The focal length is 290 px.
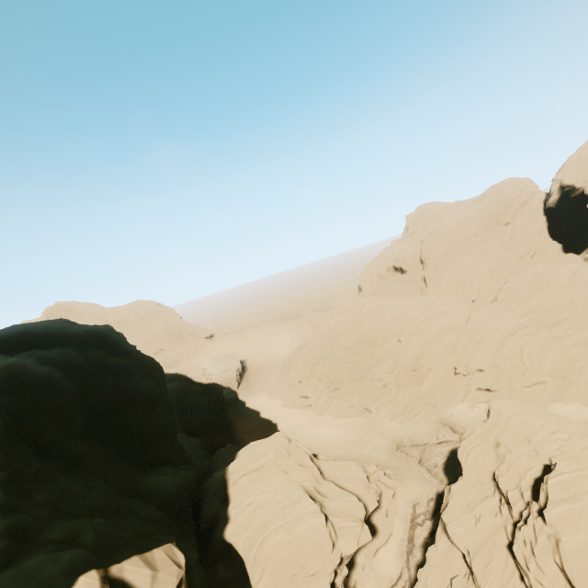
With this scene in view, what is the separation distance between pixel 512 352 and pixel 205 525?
38819 mm

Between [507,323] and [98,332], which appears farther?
[507,323]

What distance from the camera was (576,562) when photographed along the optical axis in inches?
529

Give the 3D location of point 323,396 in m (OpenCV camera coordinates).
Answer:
(4.91, 16.86, 48.38)

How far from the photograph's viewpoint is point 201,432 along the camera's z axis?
43.3m

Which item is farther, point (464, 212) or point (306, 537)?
point (464, 212)

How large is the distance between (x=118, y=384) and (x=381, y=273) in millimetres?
55176

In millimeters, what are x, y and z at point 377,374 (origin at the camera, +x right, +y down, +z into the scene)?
(12700, 12279, 44906)

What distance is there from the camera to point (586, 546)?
13.6 metres

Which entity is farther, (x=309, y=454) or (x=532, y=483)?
(x=309, y=454)

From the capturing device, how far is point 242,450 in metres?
28.6

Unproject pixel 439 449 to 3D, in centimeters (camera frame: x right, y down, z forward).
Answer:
(1740, 1861, 3512)

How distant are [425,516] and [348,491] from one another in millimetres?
9968

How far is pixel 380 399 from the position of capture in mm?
44438

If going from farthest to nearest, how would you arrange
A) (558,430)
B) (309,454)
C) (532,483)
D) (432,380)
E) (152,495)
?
(432,380), (309,454), (152,495), (558,430), (532,483)

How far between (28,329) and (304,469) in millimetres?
30959

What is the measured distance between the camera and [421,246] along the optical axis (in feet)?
198

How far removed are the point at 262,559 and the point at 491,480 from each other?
1637 cm

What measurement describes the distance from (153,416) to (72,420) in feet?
22.6

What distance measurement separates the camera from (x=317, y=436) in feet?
146

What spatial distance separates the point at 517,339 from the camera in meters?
37.2

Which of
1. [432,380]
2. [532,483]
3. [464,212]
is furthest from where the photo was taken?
[464,212]

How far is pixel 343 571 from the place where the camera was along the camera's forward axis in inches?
790
